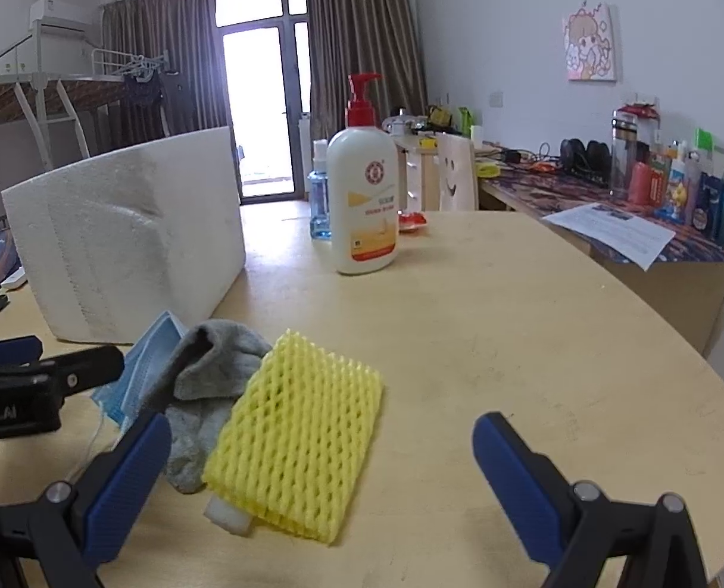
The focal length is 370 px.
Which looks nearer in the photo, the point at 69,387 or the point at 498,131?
the point at 69,387

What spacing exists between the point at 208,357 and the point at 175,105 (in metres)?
3.590

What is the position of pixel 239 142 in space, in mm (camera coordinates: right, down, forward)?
(-1262, -1624, 3476)

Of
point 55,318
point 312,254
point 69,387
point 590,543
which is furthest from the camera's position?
point 312,254

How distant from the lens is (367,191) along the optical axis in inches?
13.17

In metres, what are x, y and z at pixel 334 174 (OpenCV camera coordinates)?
(-0.024, -0.111, 0.327)

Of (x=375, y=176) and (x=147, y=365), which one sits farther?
(x=375, y=176)

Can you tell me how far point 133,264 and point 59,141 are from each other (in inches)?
140.34

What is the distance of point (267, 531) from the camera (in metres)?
0.136

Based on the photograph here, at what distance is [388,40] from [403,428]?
377.3 cm

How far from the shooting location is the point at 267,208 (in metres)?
3.469

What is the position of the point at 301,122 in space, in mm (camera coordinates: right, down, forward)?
(-579, -1768, 3416)

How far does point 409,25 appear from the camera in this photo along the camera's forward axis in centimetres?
286.4

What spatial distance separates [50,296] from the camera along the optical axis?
0.238m

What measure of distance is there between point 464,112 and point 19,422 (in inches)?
100.89

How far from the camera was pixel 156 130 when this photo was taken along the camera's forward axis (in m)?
3.090

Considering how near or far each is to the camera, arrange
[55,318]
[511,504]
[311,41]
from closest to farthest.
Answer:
[511,504] < [55,318] < [311,41]

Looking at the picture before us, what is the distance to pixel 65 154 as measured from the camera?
2.366 m

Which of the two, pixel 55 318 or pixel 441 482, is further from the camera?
pixel 55 318

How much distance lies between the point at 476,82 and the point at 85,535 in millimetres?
2582

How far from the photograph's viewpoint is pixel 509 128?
5.649 feet

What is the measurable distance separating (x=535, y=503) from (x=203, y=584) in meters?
0.136

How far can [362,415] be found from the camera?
0.189m
